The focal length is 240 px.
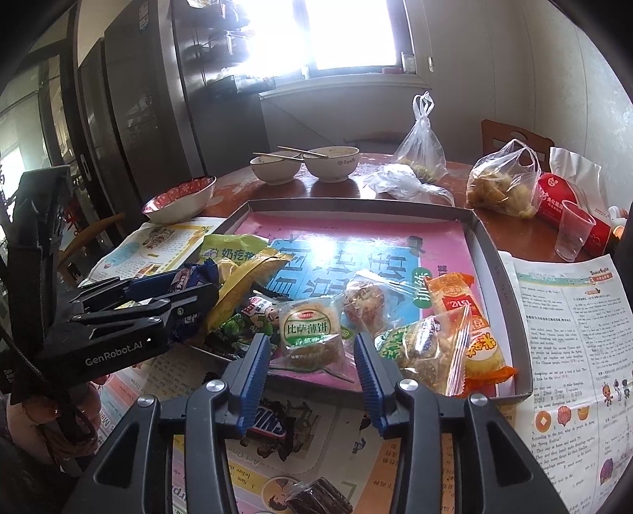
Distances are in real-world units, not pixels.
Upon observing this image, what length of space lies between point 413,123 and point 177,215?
117.4 centimetres

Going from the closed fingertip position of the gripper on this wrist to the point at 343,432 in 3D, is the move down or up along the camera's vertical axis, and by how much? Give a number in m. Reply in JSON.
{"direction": "down", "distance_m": 0.063}

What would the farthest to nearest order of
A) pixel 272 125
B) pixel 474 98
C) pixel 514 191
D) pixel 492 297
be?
pixel 272 125 > pixel 474 98 > pixel 514 191 > pixel 492 297

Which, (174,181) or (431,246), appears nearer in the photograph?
(431,246)

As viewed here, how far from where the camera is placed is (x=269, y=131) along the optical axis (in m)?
1.211

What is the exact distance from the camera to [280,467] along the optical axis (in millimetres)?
116

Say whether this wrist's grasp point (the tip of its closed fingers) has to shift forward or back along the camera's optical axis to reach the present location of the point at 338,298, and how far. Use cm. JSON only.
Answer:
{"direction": "forward", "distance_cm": 3.3}

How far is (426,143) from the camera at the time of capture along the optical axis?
1.246 feet

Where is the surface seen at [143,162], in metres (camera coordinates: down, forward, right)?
(-0.524, 0.818, -0.780)

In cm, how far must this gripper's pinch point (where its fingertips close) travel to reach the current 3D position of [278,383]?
5.5

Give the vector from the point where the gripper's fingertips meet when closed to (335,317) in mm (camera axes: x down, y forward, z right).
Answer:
(-14, 2, 11)

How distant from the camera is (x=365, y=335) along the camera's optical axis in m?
0.112

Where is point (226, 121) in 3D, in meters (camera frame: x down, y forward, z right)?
(-0.703, 0.882, -0.396)

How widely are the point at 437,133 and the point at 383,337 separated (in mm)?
1274

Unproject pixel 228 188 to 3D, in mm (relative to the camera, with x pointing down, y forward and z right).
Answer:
(-215, 537, -207)

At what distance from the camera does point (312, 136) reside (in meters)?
1.188

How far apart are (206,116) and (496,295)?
108.2 centimetres

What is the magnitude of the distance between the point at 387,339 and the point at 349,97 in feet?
4.256

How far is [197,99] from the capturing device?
68.6 cm

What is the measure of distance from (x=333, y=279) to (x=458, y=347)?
0.134 meters

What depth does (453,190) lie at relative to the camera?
38.8 centimetres

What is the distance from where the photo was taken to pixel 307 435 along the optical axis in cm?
13.2

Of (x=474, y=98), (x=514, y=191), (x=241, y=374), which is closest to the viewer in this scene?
(x=241, y=374)

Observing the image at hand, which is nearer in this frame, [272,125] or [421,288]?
[421,288]

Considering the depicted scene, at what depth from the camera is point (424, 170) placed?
400 mm

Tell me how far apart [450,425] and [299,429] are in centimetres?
10.5
